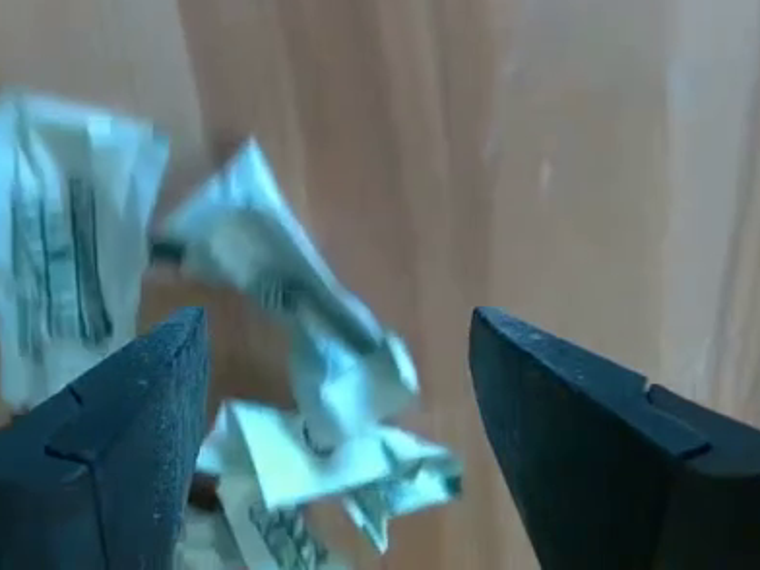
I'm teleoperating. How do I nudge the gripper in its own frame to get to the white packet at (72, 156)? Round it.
The fingertips will meet the white packet at (72, 156) after a gripper-frame move of 2 inches to the left, 1 inch up and 1 inch forward.
